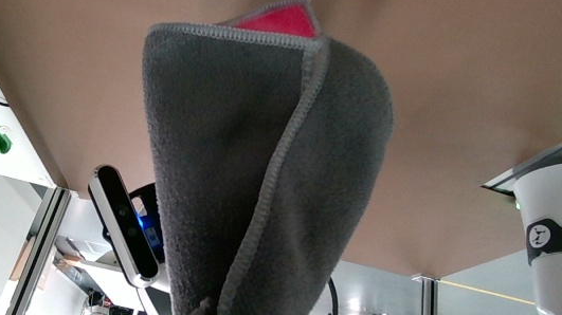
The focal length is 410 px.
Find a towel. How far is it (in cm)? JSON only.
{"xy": [269, 114], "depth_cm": 18.7}
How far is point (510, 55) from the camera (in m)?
0.48
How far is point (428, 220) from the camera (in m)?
0.91
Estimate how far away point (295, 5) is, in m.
0.31
